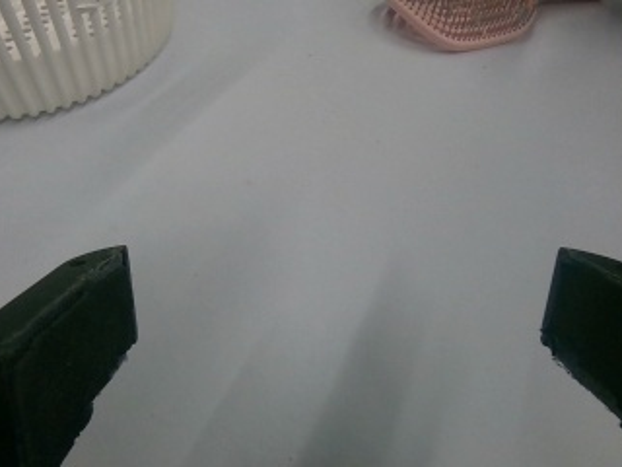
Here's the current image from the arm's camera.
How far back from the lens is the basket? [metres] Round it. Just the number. 0.17
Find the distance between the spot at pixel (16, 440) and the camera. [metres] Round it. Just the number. 0.06
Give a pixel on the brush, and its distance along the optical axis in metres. (461, 18), 0.29 meters
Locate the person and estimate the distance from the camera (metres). Not in frame.
